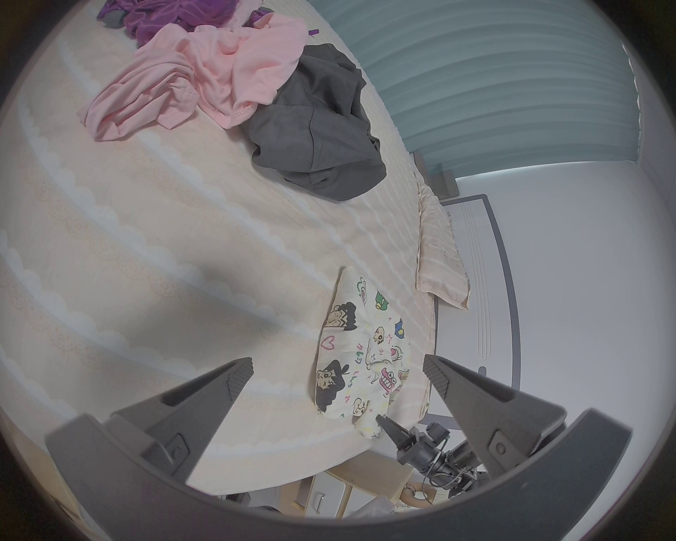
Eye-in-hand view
Between pixel (204, 169) and pixel (435, 191), the one that comes first in depth is pixel (204, 169).
In the depth comparison of pixel (466, 353) and pixel (275, 140), the closer one is pixel (275, 140).
The image puts pixel (253, 409) at a depth of 15 cm.
Looking through the camera, pixel (423, 171) is about 130 cm away.
The Euclidean distance from pixel (423, 171) to pixel (435, 191) measures 20 cm.
